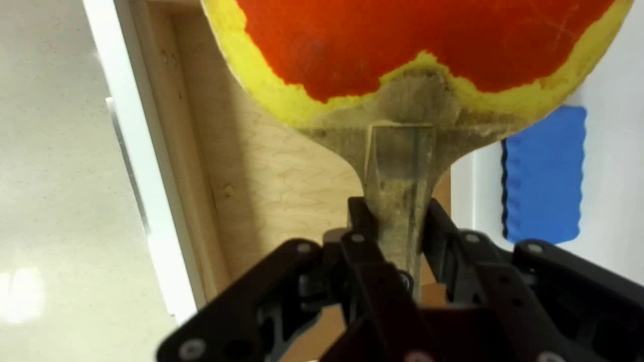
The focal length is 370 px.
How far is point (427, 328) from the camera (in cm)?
7.7
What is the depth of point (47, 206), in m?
0.39
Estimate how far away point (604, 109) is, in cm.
28.3
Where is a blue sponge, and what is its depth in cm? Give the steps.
Position in the image: (546, 175)
Endpoints: (502, 172), (582, 175)
Apparent span = √((582 − 502)² + (175 − 172)²) = 80 px
Actual span ≈ 6.1 cm
Distance = focal length × actual span ÷ apparent span = 370 × 6.1 ÷ 80 = 28.2 cm
